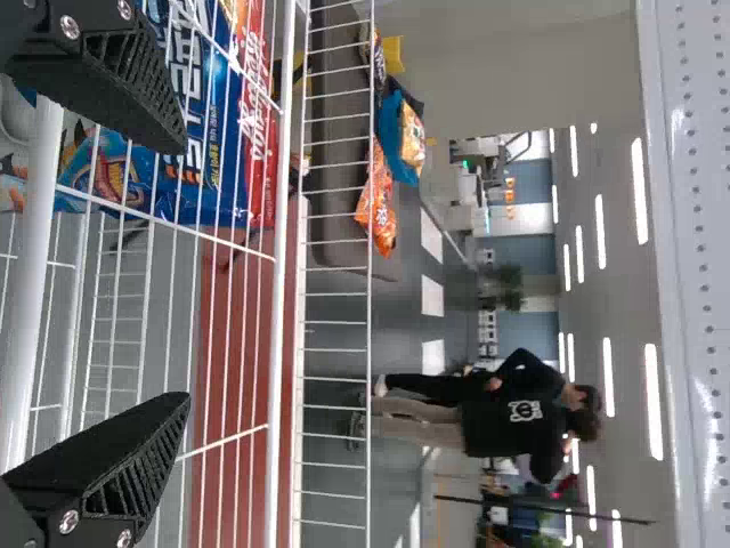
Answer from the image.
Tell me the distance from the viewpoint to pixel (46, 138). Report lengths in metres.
0.231
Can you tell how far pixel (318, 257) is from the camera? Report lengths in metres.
1.060
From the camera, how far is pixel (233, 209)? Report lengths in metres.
0.434
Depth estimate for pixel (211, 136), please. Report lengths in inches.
16.6
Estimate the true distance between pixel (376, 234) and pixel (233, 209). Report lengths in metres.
0.852
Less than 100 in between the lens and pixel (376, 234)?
Yes
